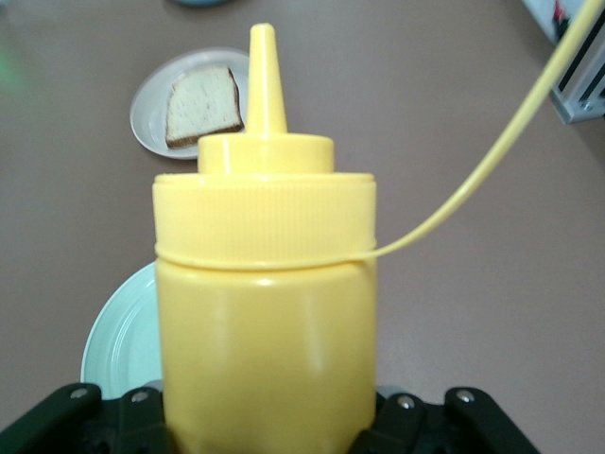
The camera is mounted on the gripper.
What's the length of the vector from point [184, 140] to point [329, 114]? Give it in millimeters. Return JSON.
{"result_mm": 195}
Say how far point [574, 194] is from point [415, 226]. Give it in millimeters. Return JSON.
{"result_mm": 172}
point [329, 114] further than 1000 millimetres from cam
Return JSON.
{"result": false}
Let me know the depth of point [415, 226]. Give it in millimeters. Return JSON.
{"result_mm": 396}
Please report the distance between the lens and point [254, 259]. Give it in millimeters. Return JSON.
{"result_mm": 80}
